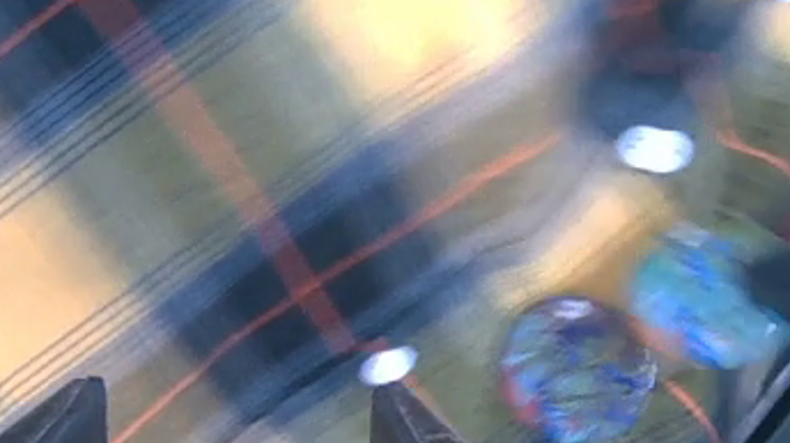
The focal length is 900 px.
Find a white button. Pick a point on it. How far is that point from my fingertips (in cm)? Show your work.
Where the fingertips would meet: at (236, 402), depth ≈ 14.9 cm
White button: at (389, 363), depth ≈ 27.7 cm
Forward = object depth - fingertip depth = 27.7 - 14.9 = 12.8 cm
Right of the fingertips ≈ 4.1 cm
Down from the fingertips ≈ 0.4 cm
Total distance = √(forward² + right² + down²) = √(12.8² + 4.1² + 0.4²) = 13.4 cm
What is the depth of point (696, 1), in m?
0.276
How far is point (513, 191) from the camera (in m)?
0.269
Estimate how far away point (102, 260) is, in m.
0.248
